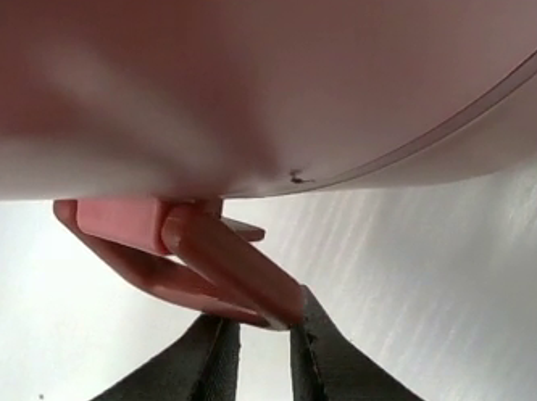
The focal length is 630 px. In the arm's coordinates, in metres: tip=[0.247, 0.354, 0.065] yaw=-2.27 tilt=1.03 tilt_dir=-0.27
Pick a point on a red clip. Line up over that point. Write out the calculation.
Red clip: at (224, 279)
Where the gripper would land: (363, 282)
Error right in the picture ≈ 0.019 m, ignoring height (the point only appears left of the landing spot because of the viewpoint)
Error up in the picture ≈ 0.008 m
Picture right, in the arm's axes = (cos(yaw), sin(yaw)) = (cos(-2.27), sin(-2.27)) = (-0.644, -0.765)
Picture up, in the arm's axes = (-sin(yaw), cos(yaw)) = (0.765, -0.644)
Move = error right × picture right + error up × picture up = 0.019 × (-0.644, -0.765) + 0.008 × (0.765, -0.644) = (-0.006, -0.020) m
New position = tip + move = (0.247, 0.354) + (-0.006, -0.020) = (0.241, 0.334) m
Length of the move = √((-0.006)² + (-0.020)²) = 0.021 m
Lined up before the move (within 0.02 m)? 0.021 ≥ 0.02, so no
